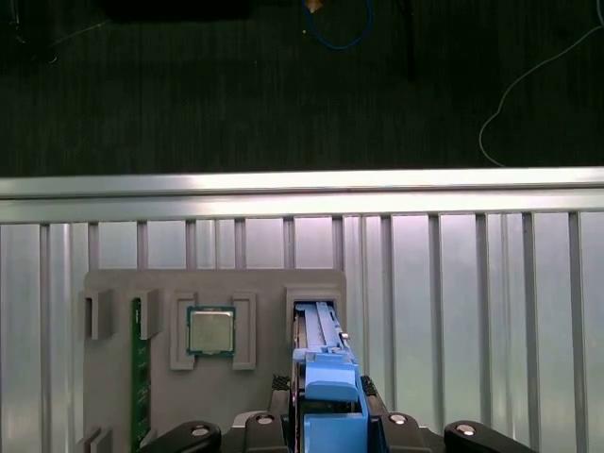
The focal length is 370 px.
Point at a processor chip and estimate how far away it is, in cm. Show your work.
Position in the image: (210, 325)
Edge pixels: (211, 307), (211, 354)
Size in pixels = 354 - 307 = 47 px
Real size ~ 3.5 cm
Distance = focal length * real size / size in pixels = 370 * 3.5 / 47 = 27.6 cm
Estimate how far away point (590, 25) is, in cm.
116.6
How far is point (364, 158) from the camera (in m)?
1.111
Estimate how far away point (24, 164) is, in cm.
108.3
